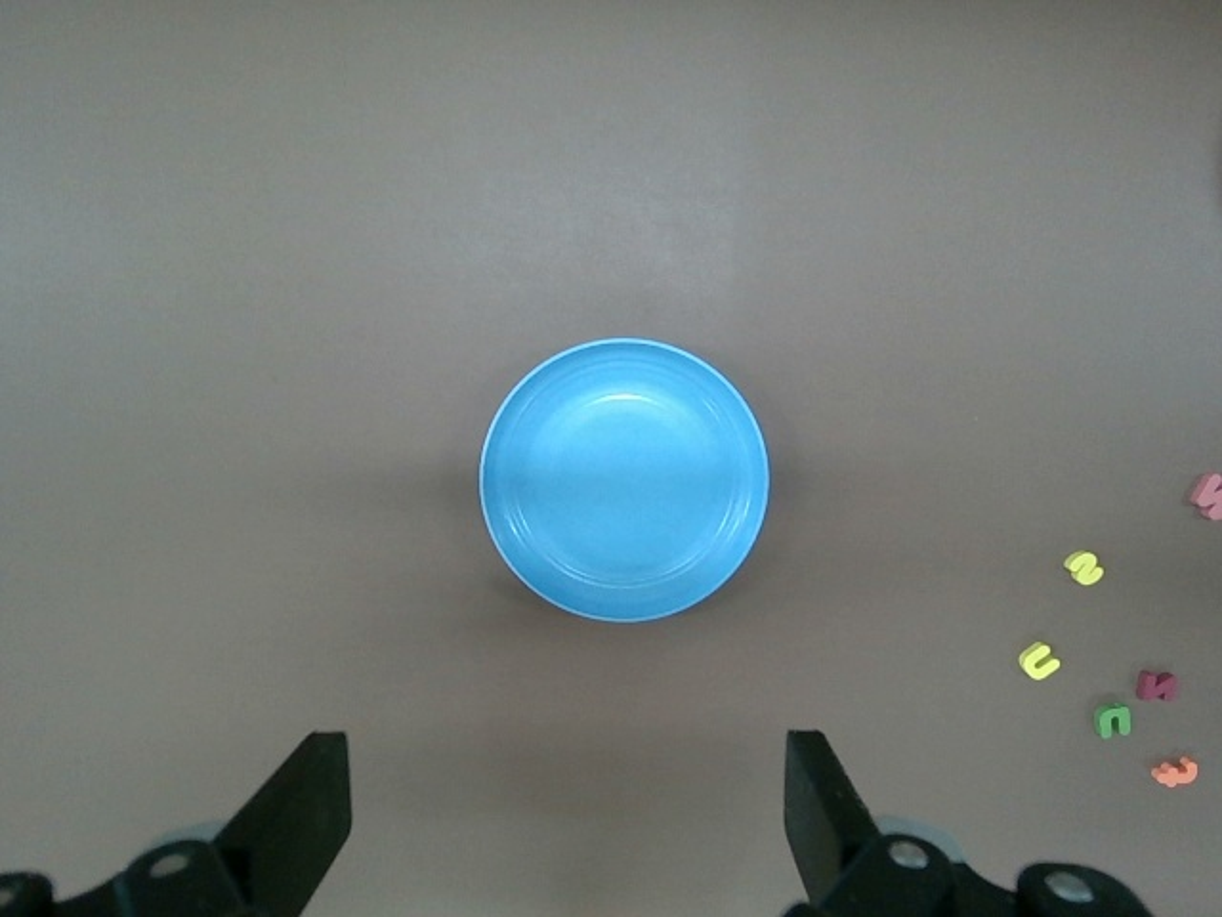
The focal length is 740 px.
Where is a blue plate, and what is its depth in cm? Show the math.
Position in the image: (625, 457)
Edges: (482, 480), (768, 480)
Apparent size = 768 - 482 = 286 px
Actual size: about 19.6 cm
Distance = focal length * actual size / apparent size = 740 * 19.6 / 286 = 50.7 cm
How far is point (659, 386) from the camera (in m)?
0.51
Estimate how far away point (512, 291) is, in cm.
50.6
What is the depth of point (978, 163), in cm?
49.6
